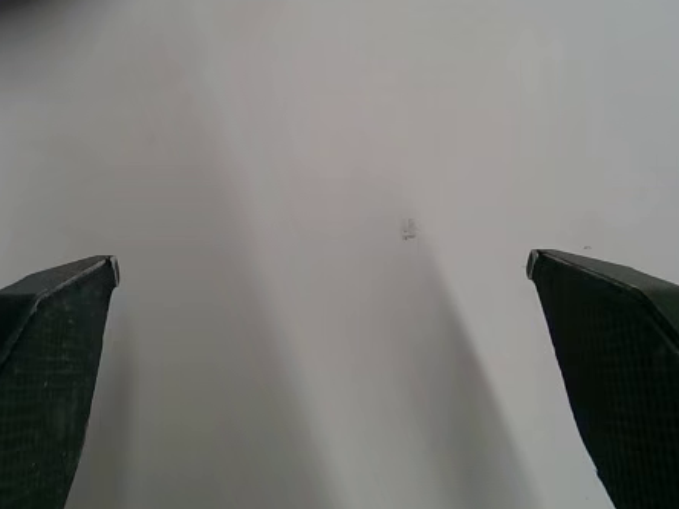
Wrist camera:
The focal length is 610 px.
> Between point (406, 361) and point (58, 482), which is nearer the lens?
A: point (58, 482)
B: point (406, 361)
A
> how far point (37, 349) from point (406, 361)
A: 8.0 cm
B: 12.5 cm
A
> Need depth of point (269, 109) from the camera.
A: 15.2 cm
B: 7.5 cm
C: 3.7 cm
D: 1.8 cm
A
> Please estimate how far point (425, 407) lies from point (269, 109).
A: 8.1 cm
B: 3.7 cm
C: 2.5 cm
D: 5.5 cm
A
